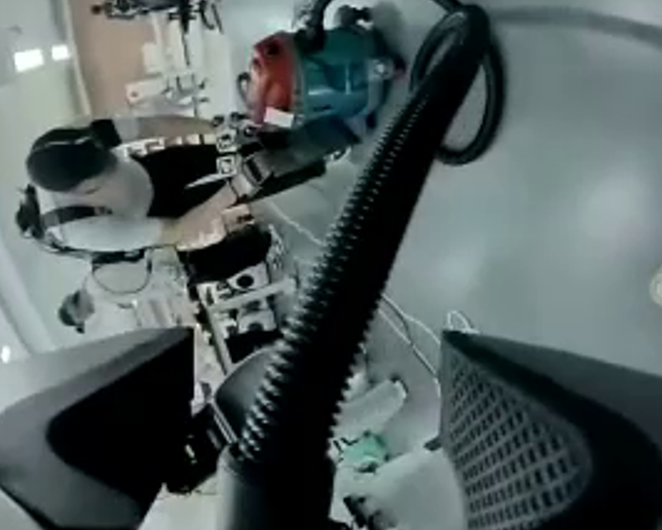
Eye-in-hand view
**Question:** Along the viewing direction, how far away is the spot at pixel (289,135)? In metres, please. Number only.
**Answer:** 1.26

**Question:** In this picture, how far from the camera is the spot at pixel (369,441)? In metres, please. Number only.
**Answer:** 2.58

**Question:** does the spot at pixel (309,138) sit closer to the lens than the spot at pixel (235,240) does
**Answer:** Yes

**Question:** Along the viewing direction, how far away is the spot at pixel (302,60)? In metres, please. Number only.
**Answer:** 0.95

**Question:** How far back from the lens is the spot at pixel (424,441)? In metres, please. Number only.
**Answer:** 1.98

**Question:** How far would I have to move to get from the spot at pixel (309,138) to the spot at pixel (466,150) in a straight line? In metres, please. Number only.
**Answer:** 0.57

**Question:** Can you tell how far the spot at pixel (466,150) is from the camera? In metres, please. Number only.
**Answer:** 0.95

